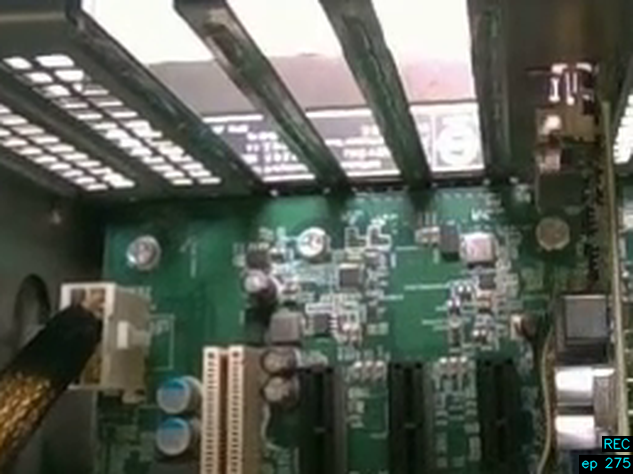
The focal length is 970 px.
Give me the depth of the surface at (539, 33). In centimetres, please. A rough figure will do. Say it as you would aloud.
fourteen centimetres
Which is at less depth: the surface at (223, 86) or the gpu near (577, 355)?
the gpu near (577, 355)
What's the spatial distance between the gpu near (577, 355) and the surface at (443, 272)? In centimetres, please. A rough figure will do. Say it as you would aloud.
eight centimetres
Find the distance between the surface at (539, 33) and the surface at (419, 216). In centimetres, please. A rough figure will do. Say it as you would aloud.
ten centimetres
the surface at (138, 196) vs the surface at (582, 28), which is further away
the surface at (138, 196)
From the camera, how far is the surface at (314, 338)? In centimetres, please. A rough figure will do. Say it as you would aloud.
twenty-four centimetres
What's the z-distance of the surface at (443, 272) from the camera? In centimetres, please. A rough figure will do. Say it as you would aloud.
twenty-three centimetres
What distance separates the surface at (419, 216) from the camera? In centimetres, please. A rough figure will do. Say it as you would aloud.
twenty-four centimetres
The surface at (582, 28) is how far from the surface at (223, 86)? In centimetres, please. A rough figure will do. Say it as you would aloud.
seven centimetres
